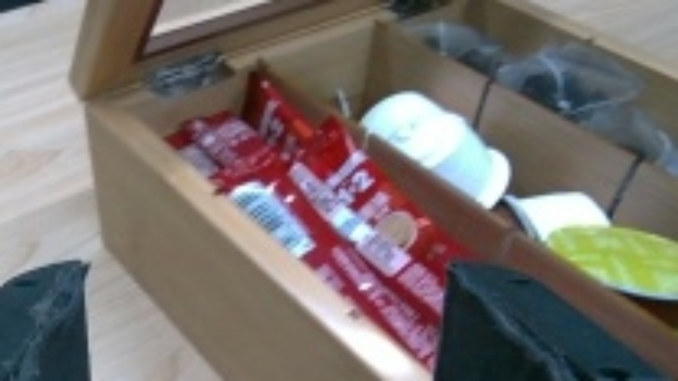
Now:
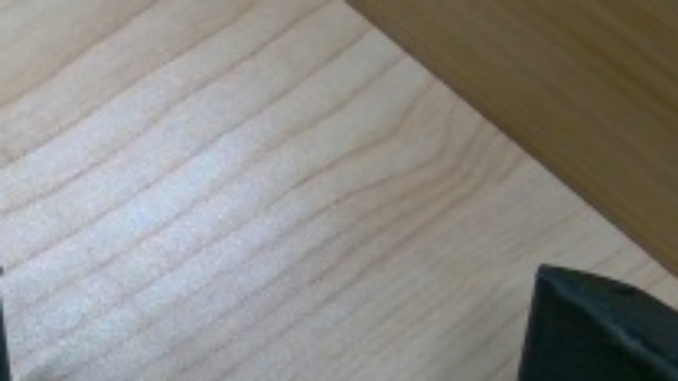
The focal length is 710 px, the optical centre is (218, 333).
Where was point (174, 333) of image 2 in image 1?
out of view
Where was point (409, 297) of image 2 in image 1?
out of view
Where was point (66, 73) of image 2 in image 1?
out of view
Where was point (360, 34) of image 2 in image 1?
out of view
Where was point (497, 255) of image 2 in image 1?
out of view
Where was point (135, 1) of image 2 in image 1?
out of view
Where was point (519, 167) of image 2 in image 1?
out of view
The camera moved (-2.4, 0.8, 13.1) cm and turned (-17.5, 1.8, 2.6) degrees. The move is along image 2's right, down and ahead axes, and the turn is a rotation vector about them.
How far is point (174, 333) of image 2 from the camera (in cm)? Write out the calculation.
In image 1: out of view, so can't triangulate
Depth by eye ≈ 10.6 cm
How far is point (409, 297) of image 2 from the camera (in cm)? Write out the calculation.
In image 1: out of view, so can't triangulate
Depth by eye ≈ 11.0 cm
